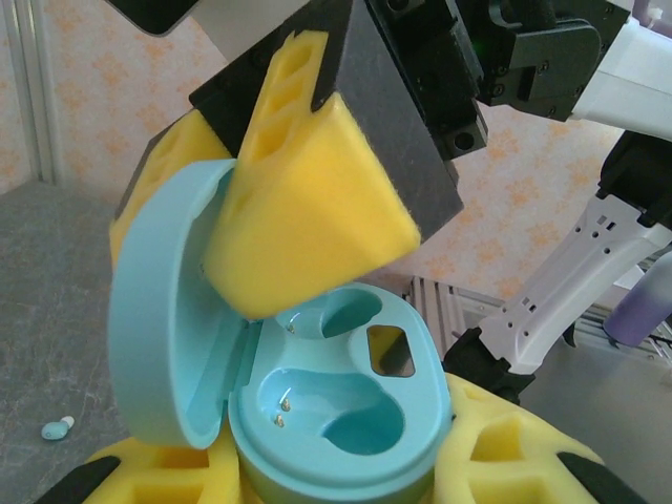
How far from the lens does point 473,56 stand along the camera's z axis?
4.82 inches

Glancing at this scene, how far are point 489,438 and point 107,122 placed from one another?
817mm

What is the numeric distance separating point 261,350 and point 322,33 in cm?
6.9

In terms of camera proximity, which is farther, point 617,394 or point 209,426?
point 617,394

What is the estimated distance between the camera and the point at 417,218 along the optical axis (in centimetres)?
8.3

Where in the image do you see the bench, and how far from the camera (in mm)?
(53, 261), 591 mm

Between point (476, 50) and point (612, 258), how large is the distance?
0.27 meters

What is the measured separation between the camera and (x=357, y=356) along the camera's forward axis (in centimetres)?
8.5

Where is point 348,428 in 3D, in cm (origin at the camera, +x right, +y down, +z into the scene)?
(0.3, 3.5, 8.1)

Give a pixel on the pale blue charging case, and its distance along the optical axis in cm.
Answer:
(345, 425), 8.1 cm

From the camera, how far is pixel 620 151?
14.77 inches

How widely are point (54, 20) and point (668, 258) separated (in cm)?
109.3

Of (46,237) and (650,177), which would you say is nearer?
(650,177)

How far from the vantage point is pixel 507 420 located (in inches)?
2.81

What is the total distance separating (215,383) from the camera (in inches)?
2.89

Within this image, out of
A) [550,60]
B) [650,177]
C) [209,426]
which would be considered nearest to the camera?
[209,426]

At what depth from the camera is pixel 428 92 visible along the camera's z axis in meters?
0.12

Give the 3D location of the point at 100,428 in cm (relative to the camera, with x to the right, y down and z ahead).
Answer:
(-23.8, 18.1, 42.1)

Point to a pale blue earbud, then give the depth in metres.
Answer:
(56, 428), 0.400 metres

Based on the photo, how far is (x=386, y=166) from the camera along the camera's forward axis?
3.02 inches
